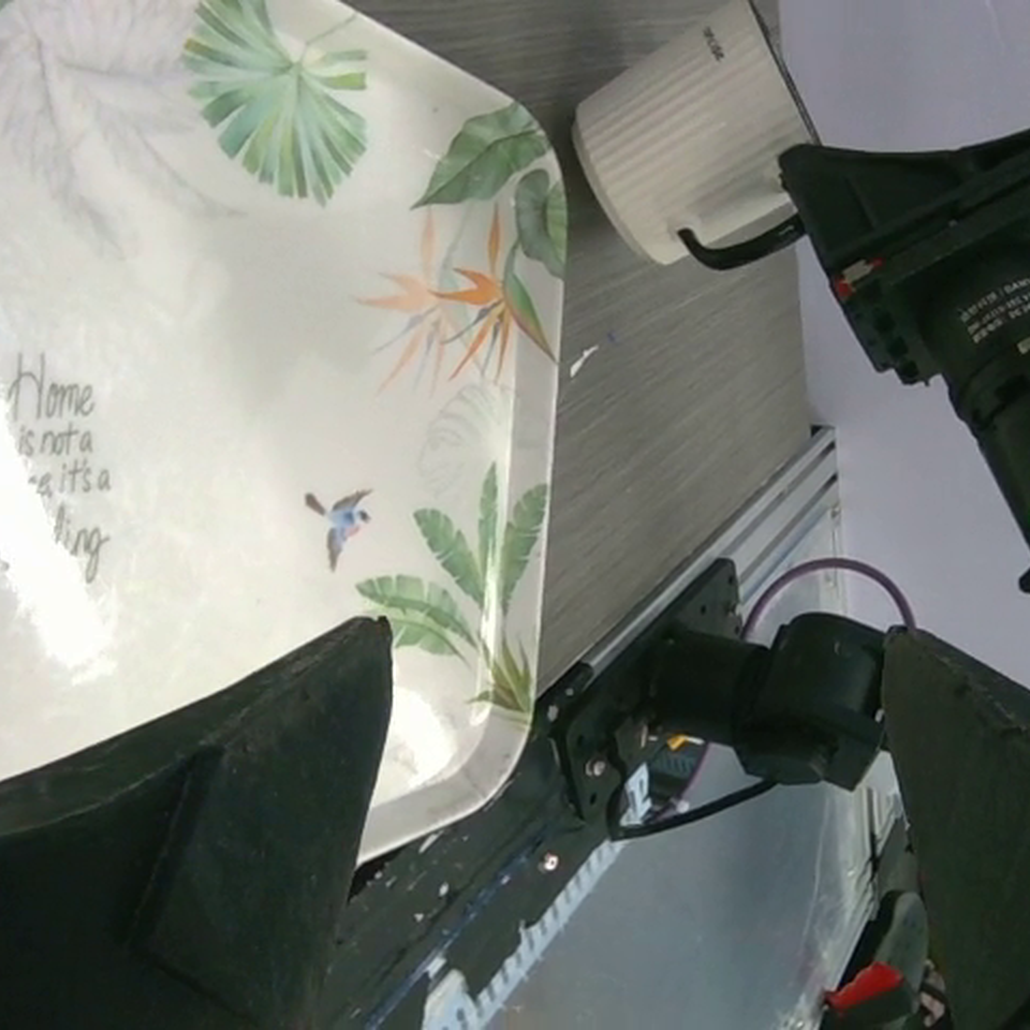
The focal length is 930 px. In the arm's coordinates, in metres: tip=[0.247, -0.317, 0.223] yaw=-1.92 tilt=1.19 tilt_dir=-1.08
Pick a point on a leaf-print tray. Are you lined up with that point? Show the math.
Leaf-print tray: pixel (153, 258)
Spot straight below the gripper: (13, 543)
Offset right in the picture: about 0.043 m
Offset up in the picture: about 0.081 m
Picture right, in the arm's axes = (cos(yaw), sin(yaw)) = (cos(-1.92), sin(-1.92)) = (-0.342, -0.940)
Picture up, in the arm's axes = (-sin(yaw), cos(yaw)) = (0.940, -0.342)
Move = offset right * picture right + offset up * picture up = 0.043 * (-0.342, -0.940) + 0.081 * (0.940, -0.342) = (0.061, -0.068) m
Goal = tip + move = (0.247, -0.317) + (0.061, -0.068) = (0.308, -0.385) m
Distance to move = sqrt(0.061^2 + (-0.068)^2) = 0.091 m
Lined up (within 0.02 m)? 0.091 >= 0.02, so no
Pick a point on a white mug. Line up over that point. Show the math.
White mug: pixel (685, 129)
Spot straight below the gripper: (13, 543)
Offset right in the picture: about 0.244 m
Offset up in the picture: about 0.158 m
Picture right, in the arm's axes = (cos(yaw), sin(yaw)) = (cos(-1.92), sin(-1.92)) = (-0.342, -0.940)
Picture up, in the arm's axes = (-sin(yaw), cos(yaw)) = (0.940, -0.342)
Move = offset right * picture right + offset up * picture up = 0.244 * (-0.342, -0.940) + 0.158 * (0.940, -0.342) = (0.065, -0.283) m
Goal = tip + move = (0.247, -0.317) + (0.065, -0.283) = (0.312, -0.600) m
Distance to move = sqrt(0.065^2 + (-0.283)^2) = 0.290 m
Lined up already (within 0.02 m)? 0.290 >= 0.02, so no
